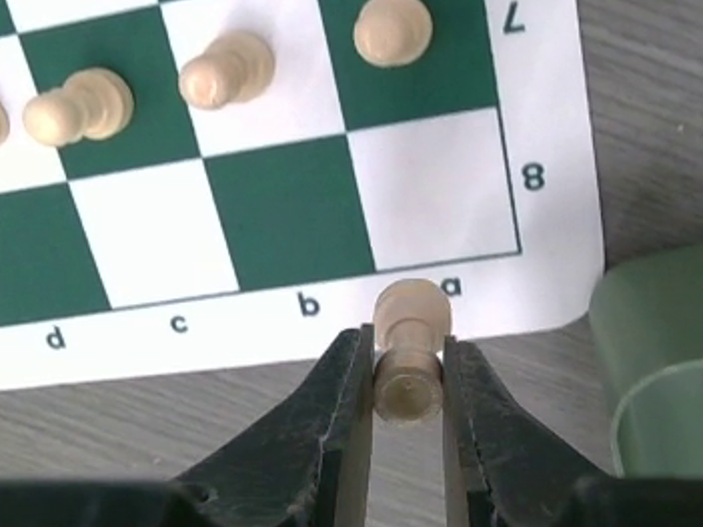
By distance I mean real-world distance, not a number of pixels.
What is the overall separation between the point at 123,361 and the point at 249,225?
5.7 centimetres

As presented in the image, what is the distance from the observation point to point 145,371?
224mm

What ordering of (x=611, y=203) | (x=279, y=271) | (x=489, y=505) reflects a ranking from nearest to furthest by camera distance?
(x=489, y=505)
(x=611, y=203)
(x=279, y=271)

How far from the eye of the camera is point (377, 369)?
141mm

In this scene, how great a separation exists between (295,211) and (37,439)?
0.11 meters

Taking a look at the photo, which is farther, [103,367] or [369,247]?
[103,367]

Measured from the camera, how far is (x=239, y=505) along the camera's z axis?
0.238ft

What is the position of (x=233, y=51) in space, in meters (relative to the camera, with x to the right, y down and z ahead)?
(-0.026, -0.047, 0.175)

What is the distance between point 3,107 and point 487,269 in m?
0.13

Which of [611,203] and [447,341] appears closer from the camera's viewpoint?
[447,341]

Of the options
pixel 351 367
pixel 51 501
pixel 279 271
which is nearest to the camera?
pixel 51 501

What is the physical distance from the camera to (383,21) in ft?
0.50

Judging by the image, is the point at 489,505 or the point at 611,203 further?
the point at 611,203

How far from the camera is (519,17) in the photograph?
0.17 m

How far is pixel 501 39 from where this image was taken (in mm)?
173

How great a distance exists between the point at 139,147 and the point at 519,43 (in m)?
0.10

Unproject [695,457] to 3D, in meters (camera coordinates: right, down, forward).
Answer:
(0.093, 0.053, 0.204)

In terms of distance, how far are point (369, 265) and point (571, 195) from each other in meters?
0.05

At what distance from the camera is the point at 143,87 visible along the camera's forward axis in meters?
0.19

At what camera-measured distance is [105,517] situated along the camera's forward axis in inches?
1.34

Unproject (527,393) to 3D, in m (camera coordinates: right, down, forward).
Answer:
(0.047, 0.035, 0.207)

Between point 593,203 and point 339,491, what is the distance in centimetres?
12.4

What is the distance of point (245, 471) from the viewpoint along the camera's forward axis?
84mm
